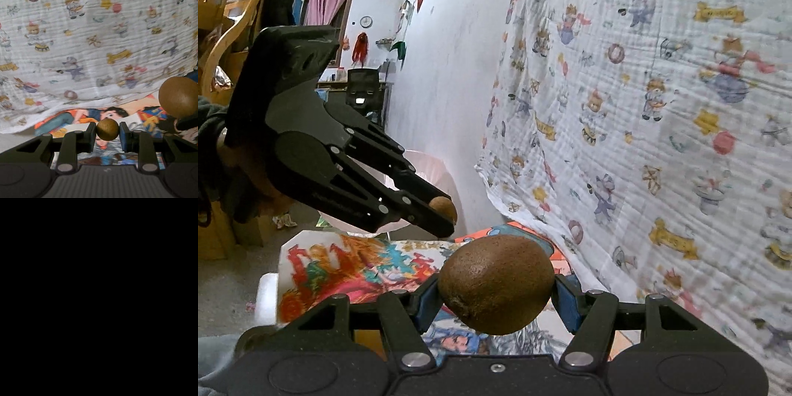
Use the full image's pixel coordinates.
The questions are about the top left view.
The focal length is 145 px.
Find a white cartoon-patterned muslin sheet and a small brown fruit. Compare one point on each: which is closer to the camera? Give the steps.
White cartoon-patterned muslin sheet: pixel (75, 49), depth ≈ 34.5 cm
Small brown fruit: pixel (107, 129), depth ≈ 14.9 cm
Compare the depths: 14.9 < 34.5
Closer: small brown fruit
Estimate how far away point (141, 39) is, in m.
0.378
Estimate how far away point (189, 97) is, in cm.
14.2
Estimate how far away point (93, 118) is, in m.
0.397
